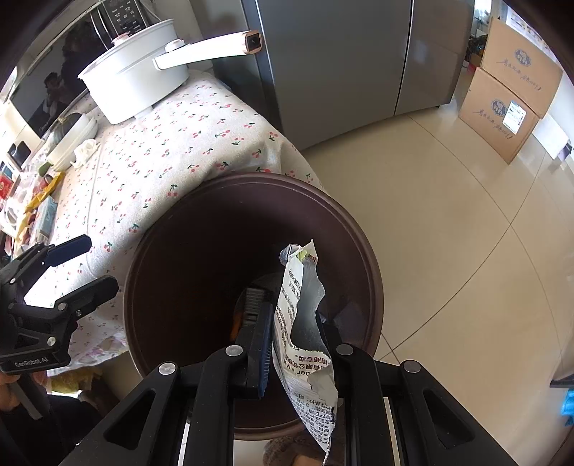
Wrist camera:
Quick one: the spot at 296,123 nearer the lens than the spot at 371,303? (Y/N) N
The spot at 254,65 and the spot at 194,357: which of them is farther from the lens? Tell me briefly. The spot at 254,65, I'd say.
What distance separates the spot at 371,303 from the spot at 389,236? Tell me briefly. About 36.2 centimetres apart.
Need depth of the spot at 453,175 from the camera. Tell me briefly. I'd estimate 51.7 centimetres.
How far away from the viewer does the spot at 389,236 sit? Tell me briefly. Close to 47.6 centimetres.
